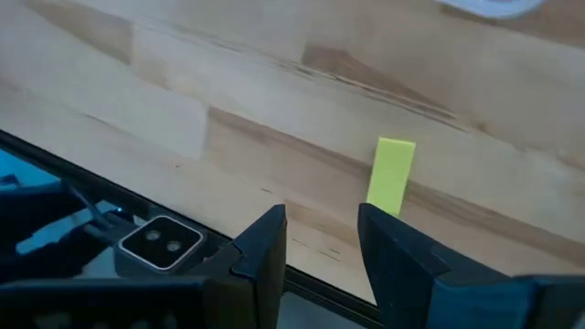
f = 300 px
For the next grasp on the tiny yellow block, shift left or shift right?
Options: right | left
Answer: right
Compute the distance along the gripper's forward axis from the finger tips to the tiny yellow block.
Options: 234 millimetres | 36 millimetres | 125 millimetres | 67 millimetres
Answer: 67 millimetres
